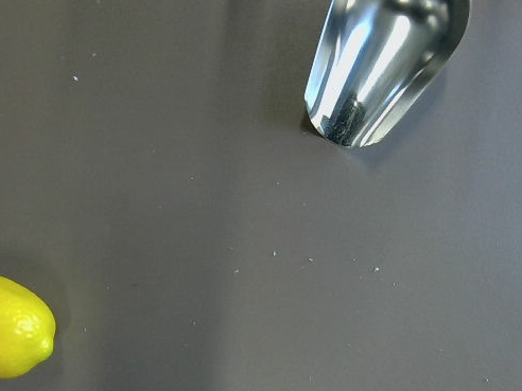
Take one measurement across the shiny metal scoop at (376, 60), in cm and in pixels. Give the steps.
Physical span ≈ 8.7 cm
Opposite edges: (318, 44), (433, 77)
Span in the image = √((433 - 318)² + (77 - 44)²) = 120 px
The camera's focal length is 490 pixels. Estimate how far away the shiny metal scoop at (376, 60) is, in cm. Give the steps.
Distance from the camera = focal length · physical span / span in the image = 490 · 8.7 / 120 = 35.5 cm
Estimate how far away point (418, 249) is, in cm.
37.1
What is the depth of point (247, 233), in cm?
37.0
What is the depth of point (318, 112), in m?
0.356
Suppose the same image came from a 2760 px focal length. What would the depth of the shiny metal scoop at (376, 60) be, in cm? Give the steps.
Distance from the camera = focal length · physical span / span in the image = 2760 · 8.7 / 120 = 200.1 cm
